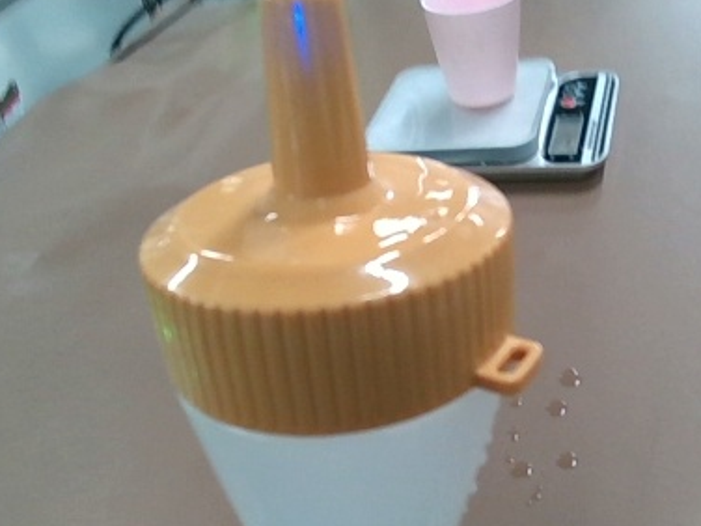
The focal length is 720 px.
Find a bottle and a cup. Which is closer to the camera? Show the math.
Bottle: at (332, 280), depth ≈ 8.5 cm
Cup: at (472, 10), depth ≈ 56.1 cm
Depths: 8.5 < 56.1
Closer: bottle
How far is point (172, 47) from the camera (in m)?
0.95
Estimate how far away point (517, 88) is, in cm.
60.5
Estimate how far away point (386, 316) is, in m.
0.08
